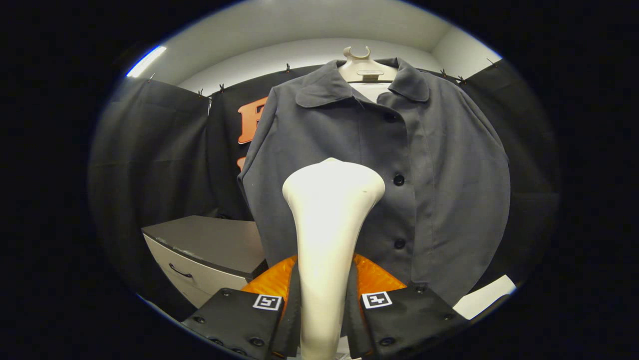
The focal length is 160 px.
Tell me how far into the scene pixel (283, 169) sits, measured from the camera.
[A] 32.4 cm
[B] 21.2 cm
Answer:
B
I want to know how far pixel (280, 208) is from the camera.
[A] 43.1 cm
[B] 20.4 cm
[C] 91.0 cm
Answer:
B
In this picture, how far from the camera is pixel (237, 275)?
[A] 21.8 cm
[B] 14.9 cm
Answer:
A
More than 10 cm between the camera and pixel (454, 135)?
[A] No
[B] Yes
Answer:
B
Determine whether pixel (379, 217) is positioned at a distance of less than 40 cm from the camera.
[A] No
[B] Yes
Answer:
B
